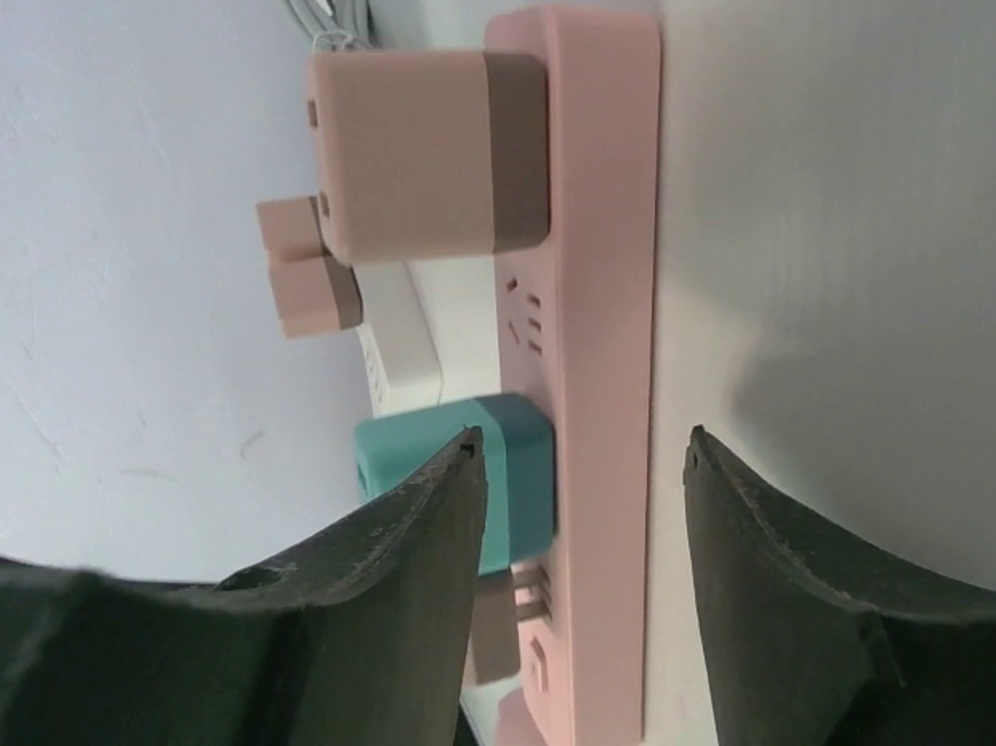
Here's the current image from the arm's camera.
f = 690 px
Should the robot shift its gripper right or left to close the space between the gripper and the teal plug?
left

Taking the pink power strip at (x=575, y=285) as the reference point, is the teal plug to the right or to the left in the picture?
left

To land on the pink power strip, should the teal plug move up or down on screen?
up

